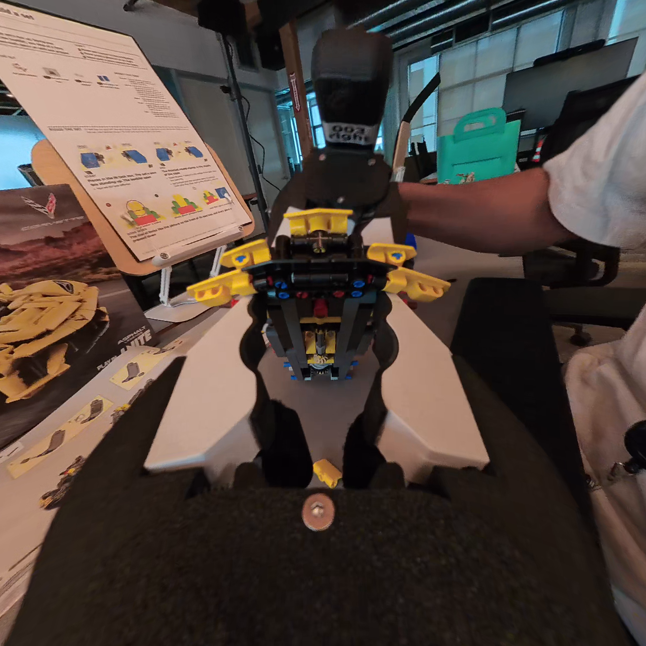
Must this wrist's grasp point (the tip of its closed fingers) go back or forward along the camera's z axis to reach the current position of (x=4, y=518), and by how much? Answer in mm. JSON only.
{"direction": "forward", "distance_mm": 87}

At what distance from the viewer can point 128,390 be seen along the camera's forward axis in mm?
356

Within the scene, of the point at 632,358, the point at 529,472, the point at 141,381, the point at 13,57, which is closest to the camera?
the point at 529,472

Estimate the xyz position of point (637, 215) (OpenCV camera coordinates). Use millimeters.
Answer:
(304, -104, 262)

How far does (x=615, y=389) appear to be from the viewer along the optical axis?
0.751 ft

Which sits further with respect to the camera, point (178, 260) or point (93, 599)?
point (178, 260)

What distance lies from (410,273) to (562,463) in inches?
7.21

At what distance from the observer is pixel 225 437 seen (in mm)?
66

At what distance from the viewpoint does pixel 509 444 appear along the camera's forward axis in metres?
0.065

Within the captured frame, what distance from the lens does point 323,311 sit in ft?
0.433

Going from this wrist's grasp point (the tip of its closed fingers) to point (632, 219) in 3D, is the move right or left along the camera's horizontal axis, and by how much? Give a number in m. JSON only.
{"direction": "right", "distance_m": 0.303}

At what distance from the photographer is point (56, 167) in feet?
1.370

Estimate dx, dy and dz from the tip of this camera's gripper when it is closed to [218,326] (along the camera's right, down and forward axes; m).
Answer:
(-0.041, 0.016, -0.047)

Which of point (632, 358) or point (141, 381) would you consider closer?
point (632, 358)

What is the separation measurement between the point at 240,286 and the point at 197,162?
0.638 metres

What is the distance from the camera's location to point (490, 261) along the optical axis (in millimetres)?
547

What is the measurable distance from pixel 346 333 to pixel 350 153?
16.2 centimetres

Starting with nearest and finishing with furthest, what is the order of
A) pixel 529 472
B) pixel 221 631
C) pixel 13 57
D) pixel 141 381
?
1. pixel 221 631
2. pixel 529 472
3. pixel 141 381
4. pixel 13 57

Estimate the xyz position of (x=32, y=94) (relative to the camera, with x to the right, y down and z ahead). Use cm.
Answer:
(-44.9, -35.3, 41.9)

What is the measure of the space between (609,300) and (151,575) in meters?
0.568

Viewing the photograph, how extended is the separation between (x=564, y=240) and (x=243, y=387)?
42.9 centimetres

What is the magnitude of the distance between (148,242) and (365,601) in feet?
1.893

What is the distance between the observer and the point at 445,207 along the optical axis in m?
0.333

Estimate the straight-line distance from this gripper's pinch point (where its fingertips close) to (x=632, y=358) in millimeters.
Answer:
267

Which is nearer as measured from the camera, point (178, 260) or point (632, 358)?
point (632, 358)

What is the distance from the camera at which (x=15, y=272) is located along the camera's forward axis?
0.324 metres

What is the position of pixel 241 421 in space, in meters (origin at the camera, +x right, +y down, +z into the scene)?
(-0.021, 0.025, 0.069)
